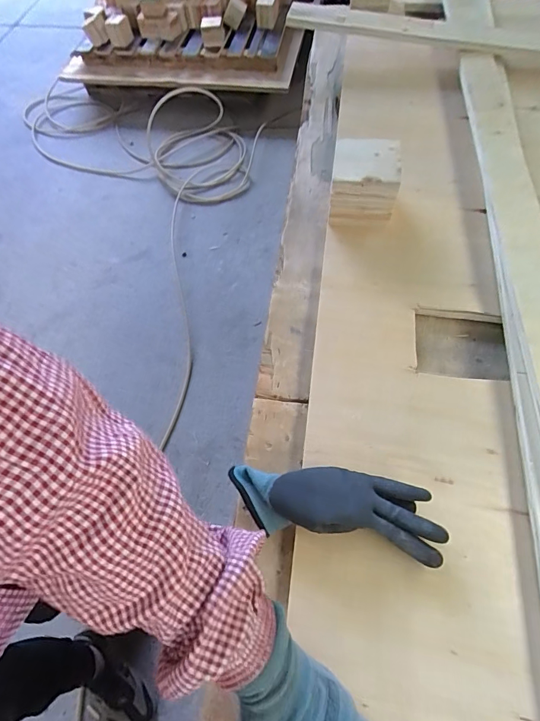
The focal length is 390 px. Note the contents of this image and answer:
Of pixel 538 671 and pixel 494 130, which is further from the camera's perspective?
pixel 494 130

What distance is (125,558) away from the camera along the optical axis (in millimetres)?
216

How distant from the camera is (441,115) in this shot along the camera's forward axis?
736 millimetres

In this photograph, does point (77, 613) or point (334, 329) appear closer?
point (77, 613)

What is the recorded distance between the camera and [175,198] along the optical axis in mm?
1571

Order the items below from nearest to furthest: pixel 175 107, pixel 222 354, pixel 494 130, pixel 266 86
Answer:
pixel 494 130 → pixel 222 354 → pixel 266 86 → pixel 175 107

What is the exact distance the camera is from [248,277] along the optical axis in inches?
54.20

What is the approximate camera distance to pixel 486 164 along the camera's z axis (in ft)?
2.063

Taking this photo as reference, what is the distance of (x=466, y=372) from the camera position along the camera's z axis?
0.499 meters

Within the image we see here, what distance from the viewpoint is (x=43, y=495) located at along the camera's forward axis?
0.184 metres

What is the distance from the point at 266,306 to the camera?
1313 millimetres

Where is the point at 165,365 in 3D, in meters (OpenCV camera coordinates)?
(-0.321, 0.016, 1.207)

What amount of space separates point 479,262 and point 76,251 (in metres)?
1.409

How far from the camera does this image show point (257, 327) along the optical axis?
1.291 m

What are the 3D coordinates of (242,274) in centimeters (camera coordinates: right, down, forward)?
(-9.8, -30.4, 138.7)

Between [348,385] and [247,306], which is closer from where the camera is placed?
[348,385]

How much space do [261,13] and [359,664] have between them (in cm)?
227.5

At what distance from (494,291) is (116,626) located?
54.3 centimetres

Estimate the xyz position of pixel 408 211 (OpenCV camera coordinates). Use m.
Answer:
(0.212, -0.228, 0.599)

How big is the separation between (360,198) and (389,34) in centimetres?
51.0

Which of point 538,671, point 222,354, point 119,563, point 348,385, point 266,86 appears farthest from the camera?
point 266,86

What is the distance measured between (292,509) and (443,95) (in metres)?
0.840

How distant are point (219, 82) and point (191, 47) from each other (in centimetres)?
23.1
